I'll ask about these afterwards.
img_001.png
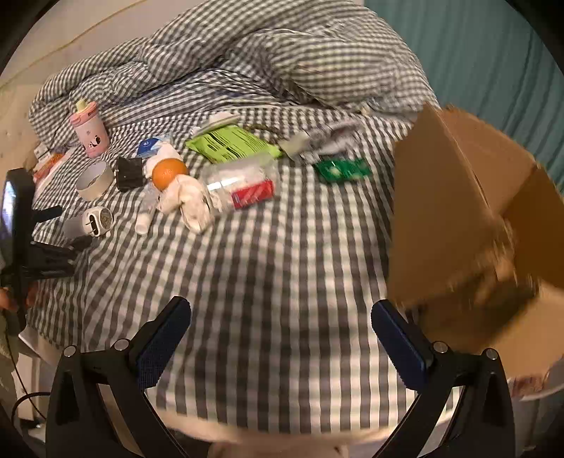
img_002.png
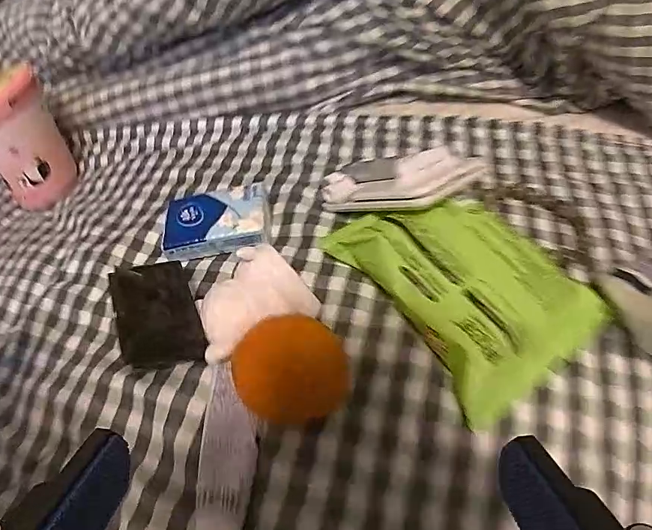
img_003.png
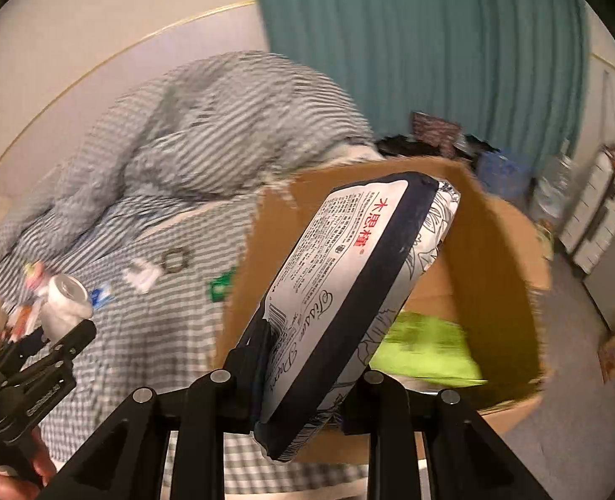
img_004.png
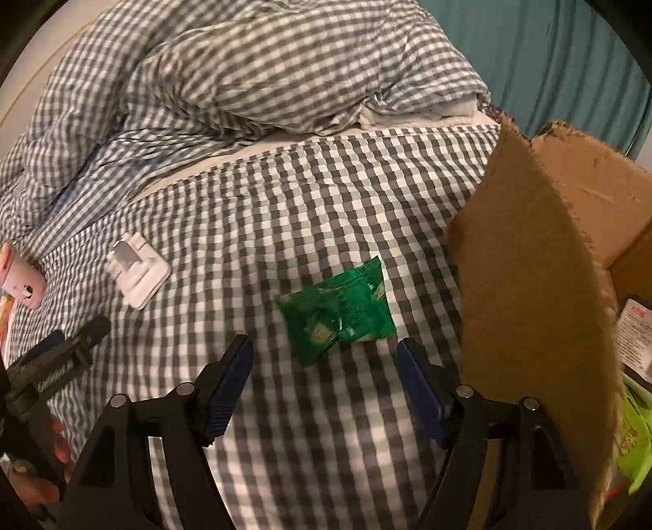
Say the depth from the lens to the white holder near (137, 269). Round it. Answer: 0.22m
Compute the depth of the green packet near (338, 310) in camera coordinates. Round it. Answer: 0.17m
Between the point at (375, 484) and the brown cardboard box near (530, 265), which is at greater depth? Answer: The point at (375, 484)
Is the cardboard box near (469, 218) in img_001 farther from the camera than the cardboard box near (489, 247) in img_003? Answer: No
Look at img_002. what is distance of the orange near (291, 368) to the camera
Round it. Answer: 0.20m
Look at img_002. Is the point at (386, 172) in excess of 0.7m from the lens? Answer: No
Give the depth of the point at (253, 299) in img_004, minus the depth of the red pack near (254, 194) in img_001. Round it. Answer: -0.04m
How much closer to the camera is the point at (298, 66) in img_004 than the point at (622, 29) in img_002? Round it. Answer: 0.06m
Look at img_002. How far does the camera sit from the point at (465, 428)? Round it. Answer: 0.21m
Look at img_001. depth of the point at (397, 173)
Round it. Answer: 0.25m
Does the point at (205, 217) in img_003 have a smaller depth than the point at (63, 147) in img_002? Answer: No
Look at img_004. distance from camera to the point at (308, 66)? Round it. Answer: 0.21m
